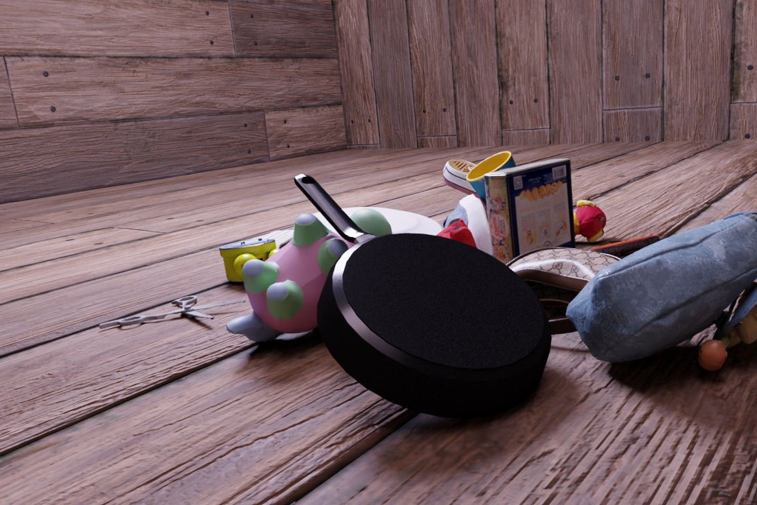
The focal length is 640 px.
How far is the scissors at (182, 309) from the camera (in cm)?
80.8
